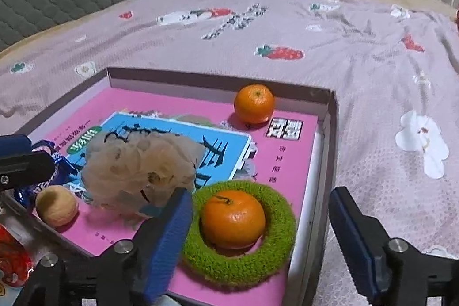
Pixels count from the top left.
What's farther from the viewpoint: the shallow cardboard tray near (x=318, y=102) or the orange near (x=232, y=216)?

the shallow cardboard tray

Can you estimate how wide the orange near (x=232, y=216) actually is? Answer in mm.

roughly 37 millimeters

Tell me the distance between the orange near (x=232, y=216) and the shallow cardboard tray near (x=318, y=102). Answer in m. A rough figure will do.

roughly 0.17 meters

